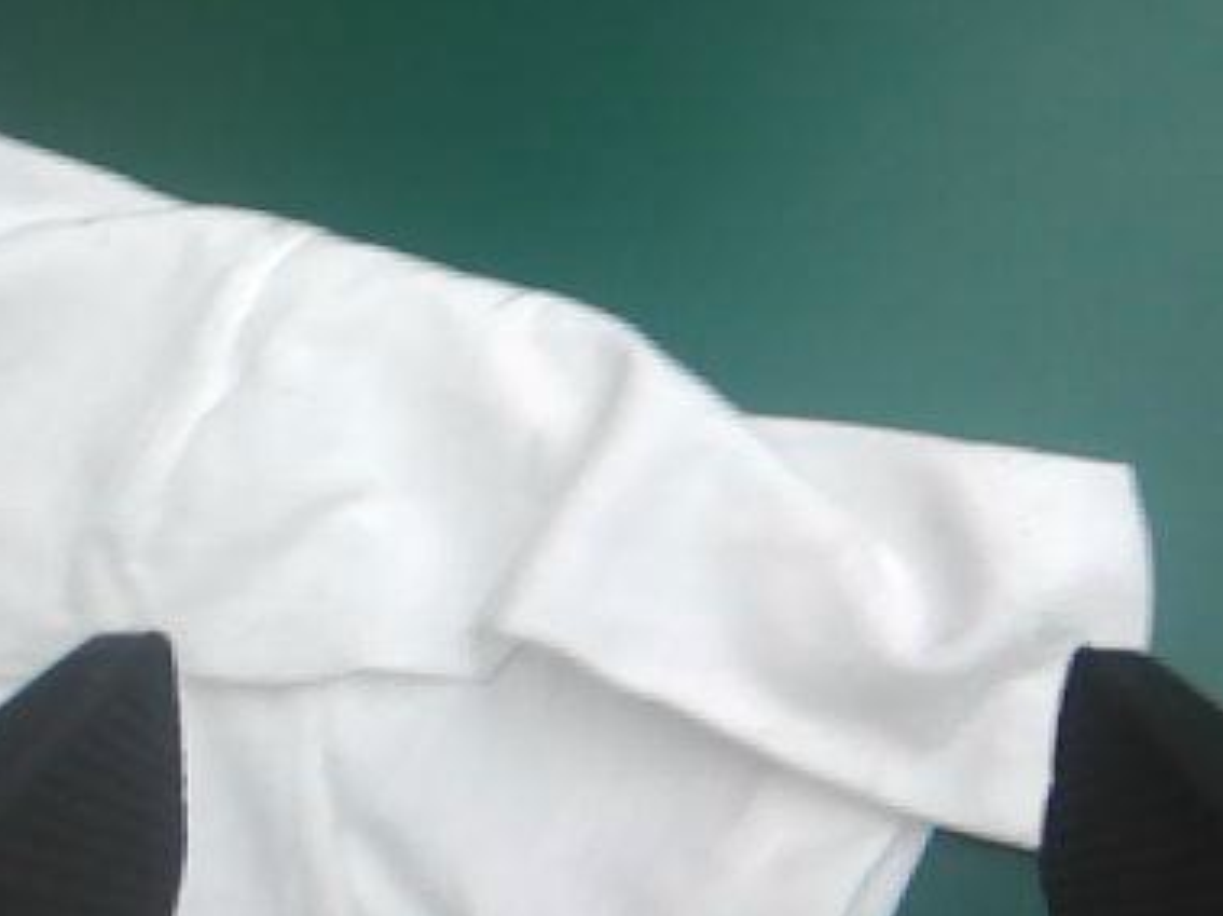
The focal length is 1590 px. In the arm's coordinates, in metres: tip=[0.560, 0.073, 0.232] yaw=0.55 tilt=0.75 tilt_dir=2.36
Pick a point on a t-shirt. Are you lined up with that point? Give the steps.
T-shirt: at (596, 681)
Going straight down, the gripper lands at: (794, 856)
Gap right in the picture: about -0.032 m
Gap up in the picture: about 0.027 m
Picture right, in the arm's axes = (cos(yaw), sin(yaw)) = (cos(0.55), sin(0.55)) = (0.853, 0.523)
Picture up, in the arm's axes = (-sin(yaw), cos(yaw)) = (-0.523, 0.853)
Move = gap right * picture right + gap up * picture up = -0.032 * (0.853, 0.523) + 0.027 * (-0.523, 0.853) = (-0.041, 0.006) m
New position = tip + move = (0.560, 0.073) + (-0.041, 0.006) = (0.519, 0.079) m
Length of the move = sqrt((-0.041)^2 + 0.006^2) = 0.041 m
Lined up (within 0.02 m)? 0.041 >= 0.02, so no
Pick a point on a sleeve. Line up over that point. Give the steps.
Sleeve: at (590, 891)
Going straight down, the gripper lands at: (794, 856)
Gap right in the picture: about -0.032 m
Gap up in the picture: about -0.006 m
Picture right, in the arm's axes = (cos(yaw), sin(yaw)) = (cos(0.55), sin(0.55)) = (0.853, 0.523)
Picture up, in the arm's axes = (-sin(yaw), cos(yaw)) = (-0.523, 0.853)
Move = gap right * picture right + gap up * picture up = -0.032 * (0.853, 0.523) + (-0.006) * (-0.523, 0.853) = (-0.024, -0.022) m
New position = tip + move = (0.560, 0.073) + (-0.024, -0.022) = (0.536, 0.051) m
Length of the move = sqrt((-0.024)^2 + (-0.022)^2) = 0.033 m
Lined up before the move (within 0.02 m)? 0.033 >= 0.02, so no
